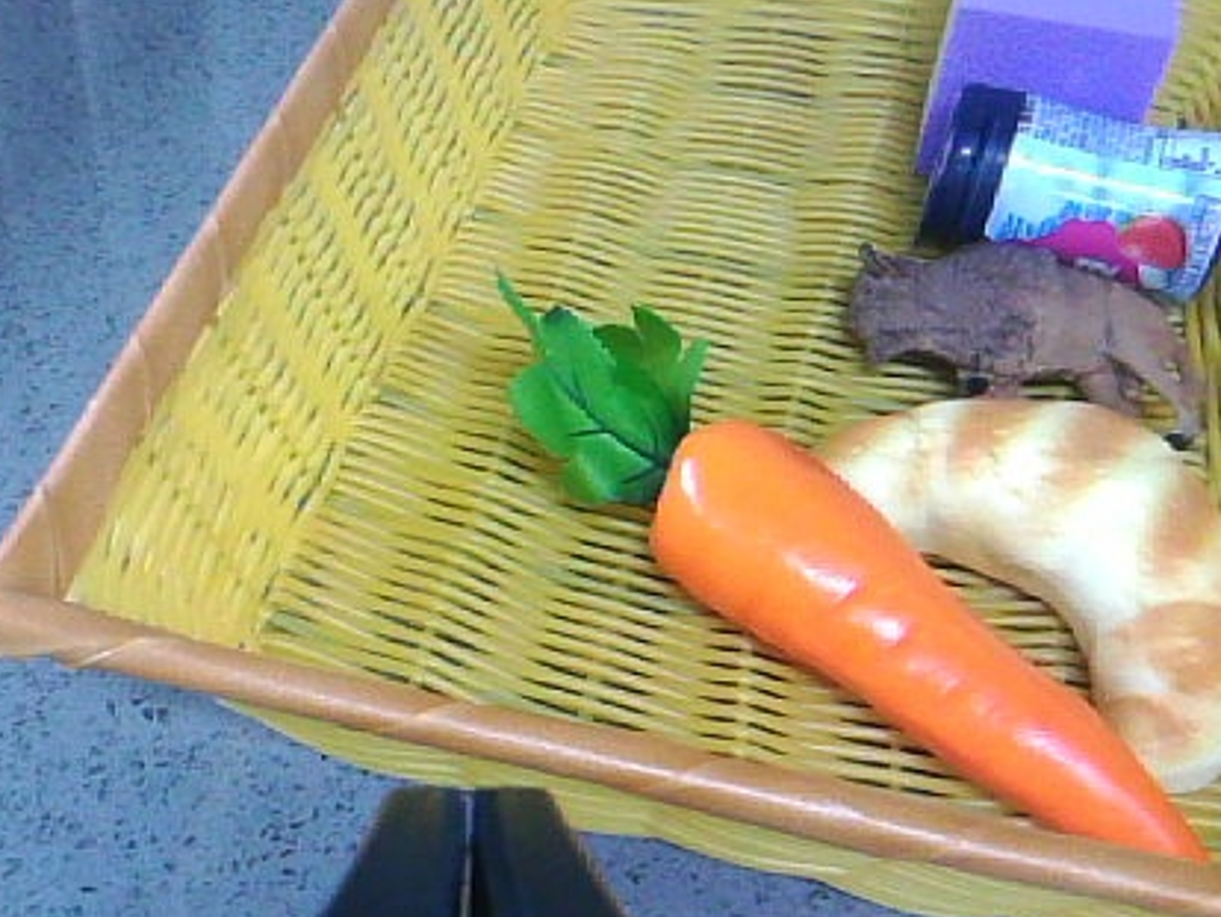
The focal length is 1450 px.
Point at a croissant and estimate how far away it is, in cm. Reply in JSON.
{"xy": [1098, 558], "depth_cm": 31.8}
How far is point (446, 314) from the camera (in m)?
0.40
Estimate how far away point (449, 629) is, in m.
0.33
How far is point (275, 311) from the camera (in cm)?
33.1
